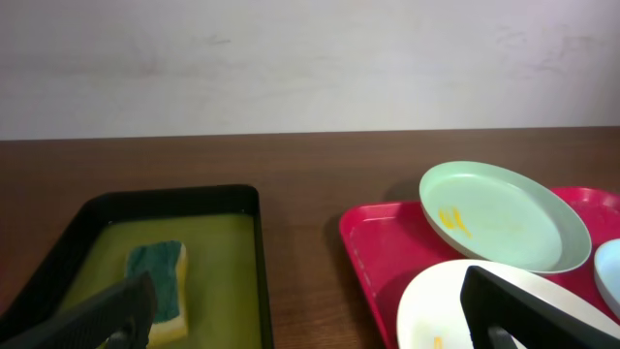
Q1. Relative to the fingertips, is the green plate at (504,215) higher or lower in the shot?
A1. Higher.

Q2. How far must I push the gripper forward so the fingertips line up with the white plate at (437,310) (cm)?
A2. About 12.8 cm.

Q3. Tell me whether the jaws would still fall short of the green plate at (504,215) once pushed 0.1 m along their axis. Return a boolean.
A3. True

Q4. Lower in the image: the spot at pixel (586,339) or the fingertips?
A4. The spot at pixel (586,339).

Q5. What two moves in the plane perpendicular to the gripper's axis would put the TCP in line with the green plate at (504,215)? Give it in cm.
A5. 24.9 cm to the right / 15.0 cm down.

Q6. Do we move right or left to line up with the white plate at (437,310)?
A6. Right.

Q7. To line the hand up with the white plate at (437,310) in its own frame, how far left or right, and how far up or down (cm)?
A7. 11.4 cm to the right / 15.9 cm down.

